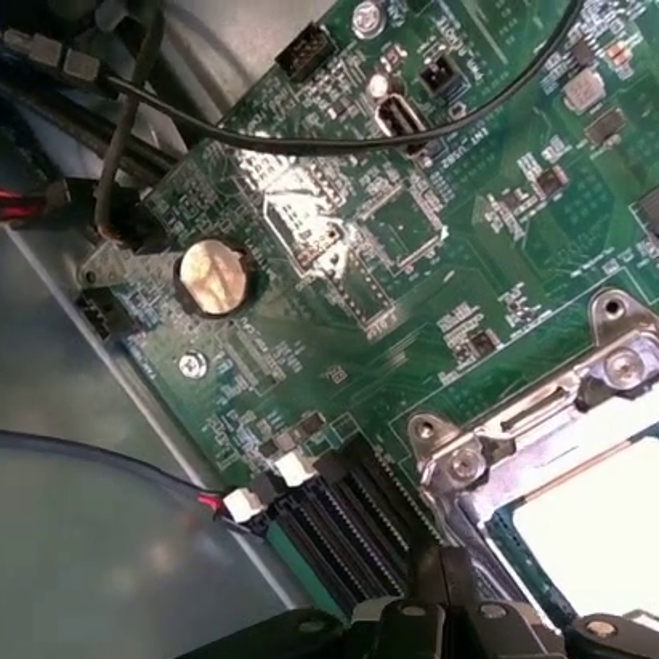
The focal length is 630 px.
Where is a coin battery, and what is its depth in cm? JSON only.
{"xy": [212, 281], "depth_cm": 16.9}
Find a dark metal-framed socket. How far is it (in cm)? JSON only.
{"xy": [608, 379], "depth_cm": 14.7}
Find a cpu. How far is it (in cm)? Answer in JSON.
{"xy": [629, 529], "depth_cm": 15.3}
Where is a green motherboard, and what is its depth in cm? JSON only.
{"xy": [359, 209], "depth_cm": 15.8}
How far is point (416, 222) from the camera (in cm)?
15.6
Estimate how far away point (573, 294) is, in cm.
15.0
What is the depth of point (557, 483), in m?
0.15
